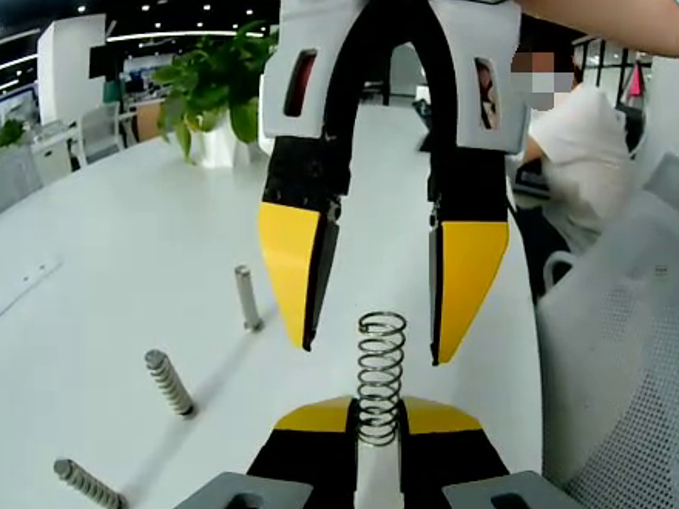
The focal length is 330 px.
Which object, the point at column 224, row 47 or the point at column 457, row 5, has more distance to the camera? The point at column 224, row 47.
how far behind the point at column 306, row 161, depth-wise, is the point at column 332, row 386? Roughly 11.6 centimetres.
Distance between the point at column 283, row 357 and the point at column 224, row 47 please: Roughly 57.3 centimetres.
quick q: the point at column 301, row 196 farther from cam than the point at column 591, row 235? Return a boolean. False
